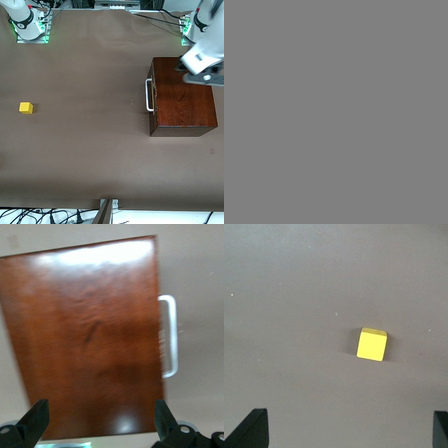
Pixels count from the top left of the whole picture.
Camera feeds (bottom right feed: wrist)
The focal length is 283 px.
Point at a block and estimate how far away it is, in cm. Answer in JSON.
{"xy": [371, 344], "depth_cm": 53.1}
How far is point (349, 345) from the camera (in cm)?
58.5
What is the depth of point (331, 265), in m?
0.564
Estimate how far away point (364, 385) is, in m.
0.596
